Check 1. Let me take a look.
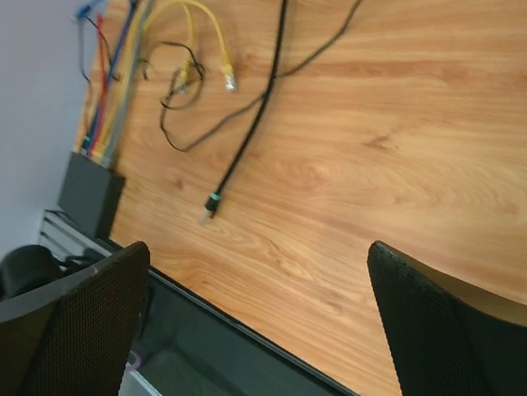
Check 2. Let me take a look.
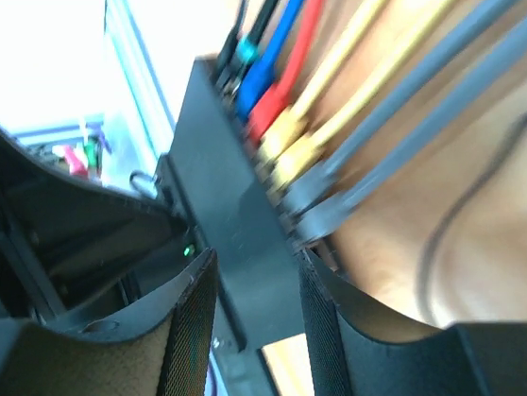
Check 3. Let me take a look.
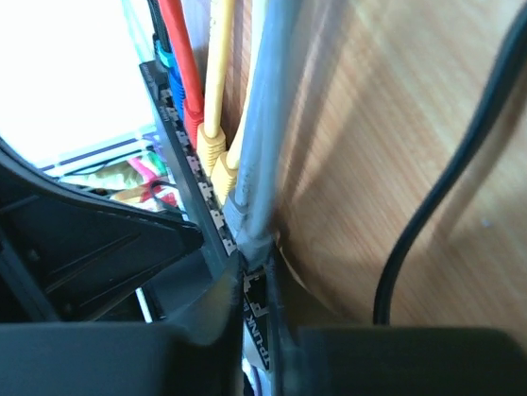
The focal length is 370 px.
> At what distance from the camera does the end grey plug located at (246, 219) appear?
13.1 cm
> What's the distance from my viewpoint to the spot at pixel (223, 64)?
10.9 cm
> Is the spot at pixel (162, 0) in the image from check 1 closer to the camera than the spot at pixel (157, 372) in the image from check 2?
no
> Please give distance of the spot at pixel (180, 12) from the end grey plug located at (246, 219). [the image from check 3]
7.2 cm
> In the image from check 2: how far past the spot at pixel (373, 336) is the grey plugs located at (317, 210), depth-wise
9.9 cm
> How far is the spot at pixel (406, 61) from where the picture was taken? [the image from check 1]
30.2 cm
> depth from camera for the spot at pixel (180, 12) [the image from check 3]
11.7 cm
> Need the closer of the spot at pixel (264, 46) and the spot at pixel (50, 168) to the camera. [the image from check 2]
the spot at pixel (50, 168)
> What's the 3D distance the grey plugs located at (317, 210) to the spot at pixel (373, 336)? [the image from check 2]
10.1 cm
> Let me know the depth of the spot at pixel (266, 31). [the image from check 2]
18.4 cm
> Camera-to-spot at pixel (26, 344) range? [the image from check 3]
3.2 cm
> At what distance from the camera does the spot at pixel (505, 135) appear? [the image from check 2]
10.3 cm
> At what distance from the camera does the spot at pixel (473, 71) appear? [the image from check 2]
10.3 cm
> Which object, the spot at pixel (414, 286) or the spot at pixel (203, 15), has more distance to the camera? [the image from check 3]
the spot at pixel (203, 15)
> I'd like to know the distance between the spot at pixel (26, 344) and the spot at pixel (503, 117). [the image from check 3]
5.3 cm
